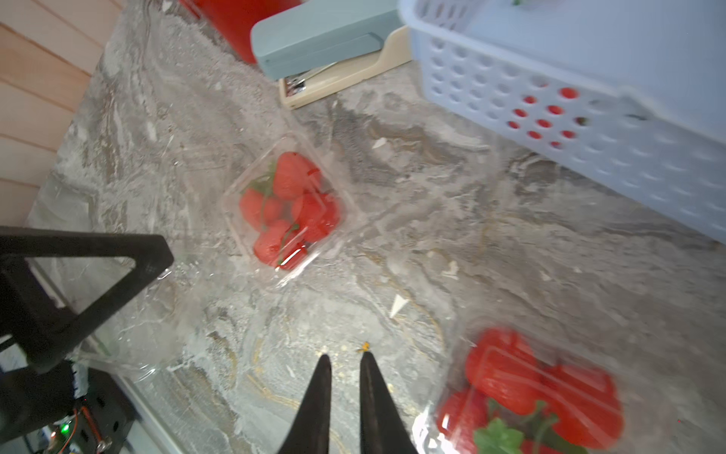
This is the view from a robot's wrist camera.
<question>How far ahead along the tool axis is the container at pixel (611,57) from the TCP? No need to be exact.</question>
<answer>~0.15 meters.</answer>
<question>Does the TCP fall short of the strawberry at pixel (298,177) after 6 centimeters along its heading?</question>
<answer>Yes.</answer>
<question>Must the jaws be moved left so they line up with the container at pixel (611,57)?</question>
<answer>No.</answer>
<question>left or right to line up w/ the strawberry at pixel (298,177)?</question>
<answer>Left.</answer>
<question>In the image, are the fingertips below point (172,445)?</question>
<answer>No.</answer>
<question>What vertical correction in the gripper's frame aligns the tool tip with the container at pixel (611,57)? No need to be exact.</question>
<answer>Up by 0.11 meters.</answer>
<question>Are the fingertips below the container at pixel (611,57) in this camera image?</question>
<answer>Yes.</answer>
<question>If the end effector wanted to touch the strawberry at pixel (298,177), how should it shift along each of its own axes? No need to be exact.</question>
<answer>Left by 0.04 meters / up by 0.03 meters / forward by 0.14 meters.</answer>
